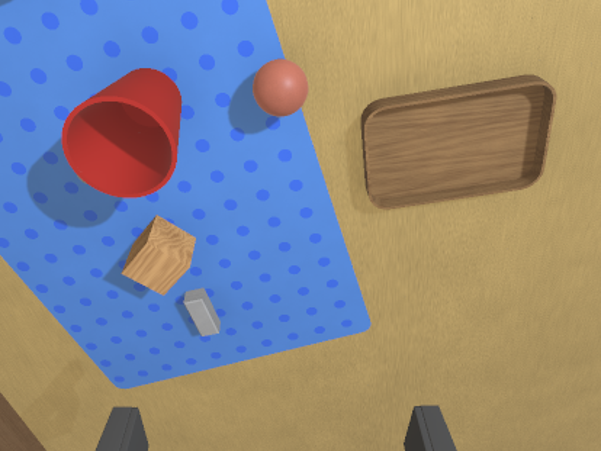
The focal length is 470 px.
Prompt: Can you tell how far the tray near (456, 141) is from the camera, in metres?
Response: 0.386 metres.

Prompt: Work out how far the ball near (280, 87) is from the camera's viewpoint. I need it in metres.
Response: 0.314 metres.

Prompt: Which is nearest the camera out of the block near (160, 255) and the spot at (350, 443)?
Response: The block near (160, 255).

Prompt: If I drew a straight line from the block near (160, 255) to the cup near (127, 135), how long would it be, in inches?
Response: 4.1 inches.

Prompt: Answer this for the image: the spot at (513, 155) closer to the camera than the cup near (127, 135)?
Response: Nope.

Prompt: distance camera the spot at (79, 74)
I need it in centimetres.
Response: 33.8 centimetres.

